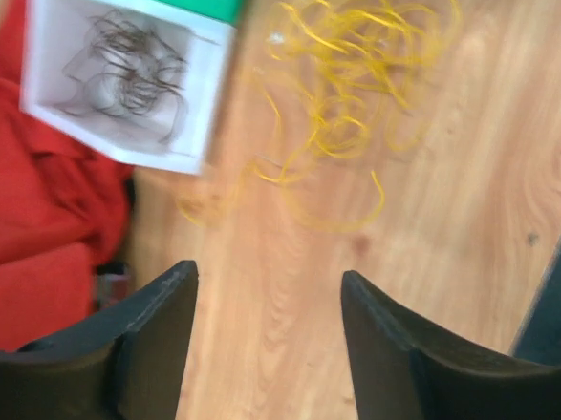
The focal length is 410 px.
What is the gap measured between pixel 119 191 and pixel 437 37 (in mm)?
306

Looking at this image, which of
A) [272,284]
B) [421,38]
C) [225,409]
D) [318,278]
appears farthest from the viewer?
[225,409]

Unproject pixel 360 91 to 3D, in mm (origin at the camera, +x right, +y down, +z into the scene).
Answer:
(57, -84, 296)

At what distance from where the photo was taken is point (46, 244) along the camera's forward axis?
0.339 metres

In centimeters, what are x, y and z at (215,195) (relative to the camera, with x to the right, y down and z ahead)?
(-6.0, -1.3, 37.6)

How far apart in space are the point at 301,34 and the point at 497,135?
15.6 centimetres

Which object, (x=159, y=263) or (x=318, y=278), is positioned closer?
(x=318, y=278)

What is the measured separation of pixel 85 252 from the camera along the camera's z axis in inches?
11.50

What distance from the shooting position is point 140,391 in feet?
0.280

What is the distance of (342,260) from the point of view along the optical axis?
320mm

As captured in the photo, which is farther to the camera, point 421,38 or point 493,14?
point 421,38

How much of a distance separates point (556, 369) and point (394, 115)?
0.262 m

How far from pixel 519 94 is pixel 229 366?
1.075 feet

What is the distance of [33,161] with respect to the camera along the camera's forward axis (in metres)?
0.399

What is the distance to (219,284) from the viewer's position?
38.9 cm

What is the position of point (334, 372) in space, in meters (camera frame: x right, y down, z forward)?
(0.044, 0.135, 0.338)

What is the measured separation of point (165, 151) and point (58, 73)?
14.4 cm

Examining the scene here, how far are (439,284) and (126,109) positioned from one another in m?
0.316

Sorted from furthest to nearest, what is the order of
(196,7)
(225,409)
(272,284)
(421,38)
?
(225,409) > (272,284) > (196,7) > (421,38)

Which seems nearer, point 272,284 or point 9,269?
point 9,269

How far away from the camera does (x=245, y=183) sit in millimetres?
358

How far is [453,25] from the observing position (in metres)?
0.260

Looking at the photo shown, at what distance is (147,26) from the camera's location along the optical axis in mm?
367
